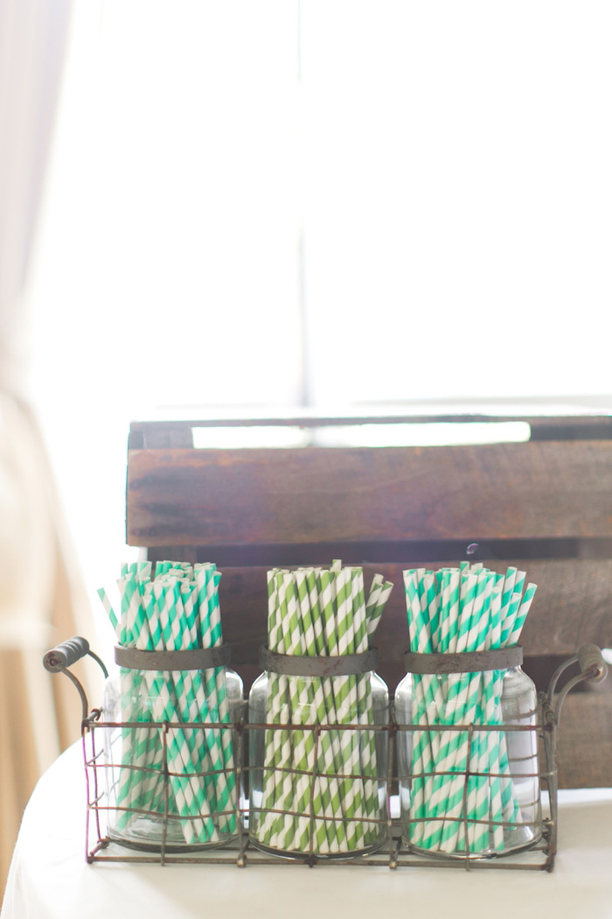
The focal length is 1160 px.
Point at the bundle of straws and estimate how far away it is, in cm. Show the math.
Location: (462, 703)
Edge pixels: (459, 849), (464, 563)
Apparent span = sqrt((464 - 459)^2 + (849 - 563)^2) = 286 px
Actual span ≈ 19.4 cm
Depth = focal length * actual span / apparent span = 1160 * 19.4 / 286 = 78.7 cm
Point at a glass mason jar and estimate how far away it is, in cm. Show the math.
Location: (475, 749)
Edge pixels: (465, 674), (473, 856)
Apparent span = sqrt((473 - 465)^2 + (856 - 674)^2) = 182 px
Actual span ≈ 12.3 cm
Depth = focal length * actual span / apparent span = 1160 * 12.3 / 182 = 78.4 cm
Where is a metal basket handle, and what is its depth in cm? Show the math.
Location: (67, 661)
Edge pixels: (62, 641), (86, 717)
Apparent span = sqrt((86 - 62)^2 + (717 - 641)^2) = 80 px
Actual span ≈ 5.5 cm
Depth = focal length * actual span / apparent span = 1160 * 5.5 / 80 = 79.8 cm
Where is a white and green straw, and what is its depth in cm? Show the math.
Location: (326, 702)
Edge pixels: (317, 853), (323, 570)
Apparent span = sqrt((323 - 317)^2 + (853 - 570)^2) = 283 px
Actual span ≈ 19.5 cm
Depth = focal length * actual span / apparent span = 1160 * 19.5 / 283 = 79.9 cm
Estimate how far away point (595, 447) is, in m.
0.966
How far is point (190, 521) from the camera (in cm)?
95.1
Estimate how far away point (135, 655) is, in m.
0.807
